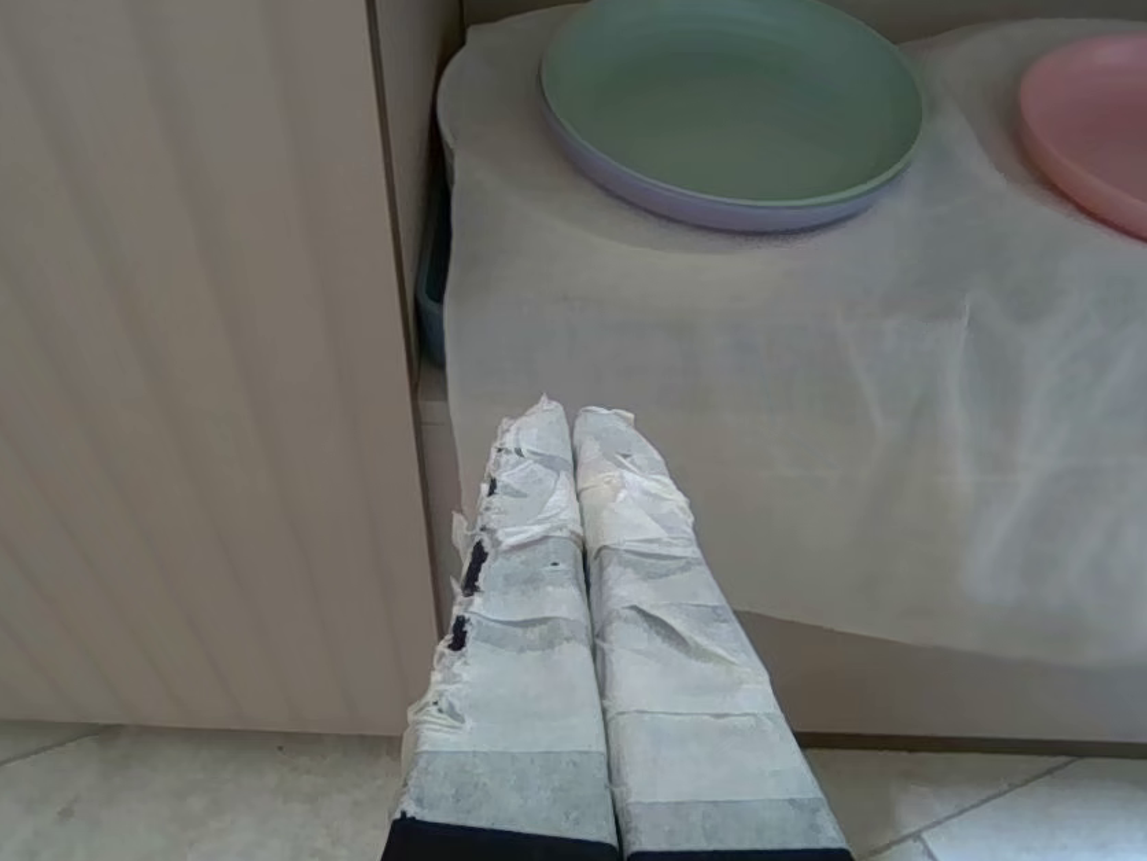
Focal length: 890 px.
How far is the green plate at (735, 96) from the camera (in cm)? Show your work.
Physical size ≈ 19.0 cm
Edges: (545, 96), (919, 96)
Size in the image = 919 − 545 = 374 px
Depth = focal length × physical size ÷ size in the image = 890 × 19.0 ÷ 374 = 45.2 cm
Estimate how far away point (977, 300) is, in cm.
39.5
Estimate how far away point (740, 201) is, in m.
0.387
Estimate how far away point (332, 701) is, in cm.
63.7
